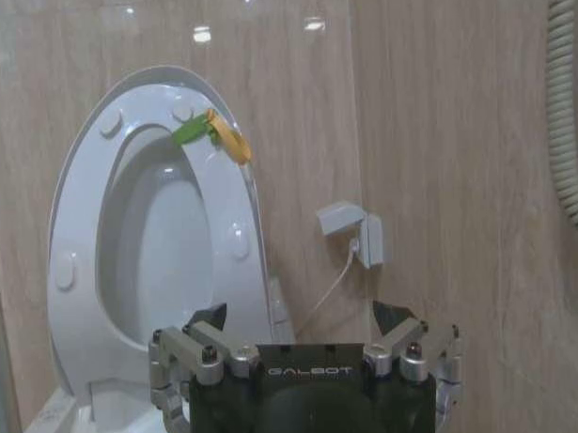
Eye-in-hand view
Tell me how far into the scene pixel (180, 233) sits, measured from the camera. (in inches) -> about 24.6 in
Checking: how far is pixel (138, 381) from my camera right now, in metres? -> about 0.561 m
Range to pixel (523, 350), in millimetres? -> about 368 mm
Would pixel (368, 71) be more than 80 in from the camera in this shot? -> no
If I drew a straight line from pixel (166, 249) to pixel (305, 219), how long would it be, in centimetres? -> about 46.3 cm
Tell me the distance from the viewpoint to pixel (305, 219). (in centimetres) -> about 96.8 cm
